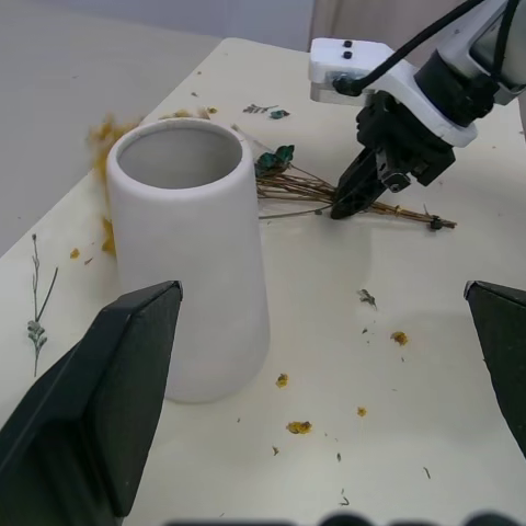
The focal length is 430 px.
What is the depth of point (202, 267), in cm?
17.5
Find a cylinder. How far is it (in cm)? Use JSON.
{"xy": [210, 252], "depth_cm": 17.2}
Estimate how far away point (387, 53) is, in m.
0.27
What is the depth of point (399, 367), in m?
0.26
